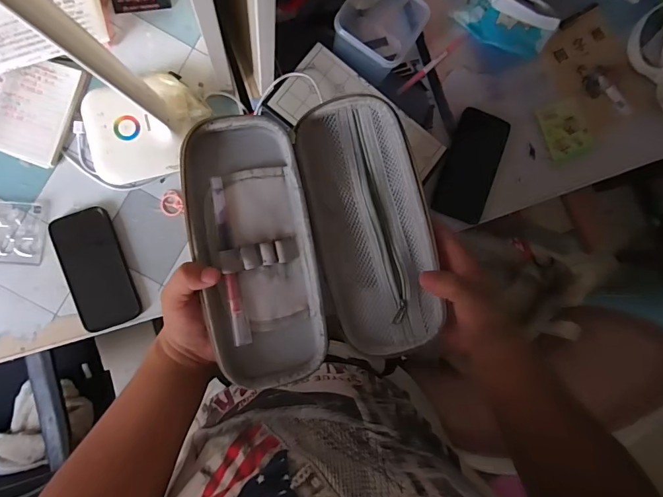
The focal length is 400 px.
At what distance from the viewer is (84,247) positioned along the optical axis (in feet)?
1.713

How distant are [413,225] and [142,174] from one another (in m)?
0.371

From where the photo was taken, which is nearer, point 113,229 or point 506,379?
point 506,379

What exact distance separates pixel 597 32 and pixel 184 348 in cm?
79.3

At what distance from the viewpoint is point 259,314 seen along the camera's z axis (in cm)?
33.9

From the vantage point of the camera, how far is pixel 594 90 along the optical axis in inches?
26.14

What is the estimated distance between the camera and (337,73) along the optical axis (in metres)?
0.547

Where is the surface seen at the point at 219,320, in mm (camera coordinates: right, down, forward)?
(-95, 61, 330)

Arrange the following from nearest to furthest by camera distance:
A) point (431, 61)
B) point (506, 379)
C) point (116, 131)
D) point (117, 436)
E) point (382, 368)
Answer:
point (117, 436) < point (506, 379) < point (382, 368) < point (116, 131) < point (431, 61)

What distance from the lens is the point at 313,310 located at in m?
0.349

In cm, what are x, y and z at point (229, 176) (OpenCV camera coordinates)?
(-8.8, -6.1, 33.5)

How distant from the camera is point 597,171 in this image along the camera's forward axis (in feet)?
2.198

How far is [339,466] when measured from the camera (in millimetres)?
276

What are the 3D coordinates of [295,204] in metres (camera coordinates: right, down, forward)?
(-0.031, -0.038, 0.340)

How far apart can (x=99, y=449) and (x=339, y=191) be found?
0.289m

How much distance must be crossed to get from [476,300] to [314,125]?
20.4cm

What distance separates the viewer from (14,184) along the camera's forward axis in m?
0.515

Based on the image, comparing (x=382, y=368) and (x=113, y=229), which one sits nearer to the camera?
(x=382, y=368)

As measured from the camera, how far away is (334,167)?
36.4 cm

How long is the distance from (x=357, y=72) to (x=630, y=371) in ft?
2.044

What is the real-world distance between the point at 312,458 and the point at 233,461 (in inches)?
2.58

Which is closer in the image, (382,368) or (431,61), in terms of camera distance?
(382,368)

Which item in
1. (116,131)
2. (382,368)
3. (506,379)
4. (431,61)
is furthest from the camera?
(431,61)
